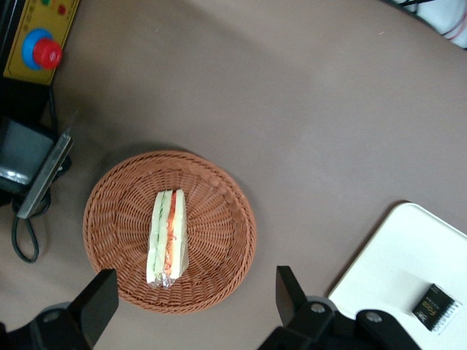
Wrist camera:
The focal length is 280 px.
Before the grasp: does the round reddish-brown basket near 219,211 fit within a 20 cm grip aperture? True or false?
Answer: False.
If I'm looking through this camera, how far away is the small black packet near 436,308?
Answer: 0.532 m.
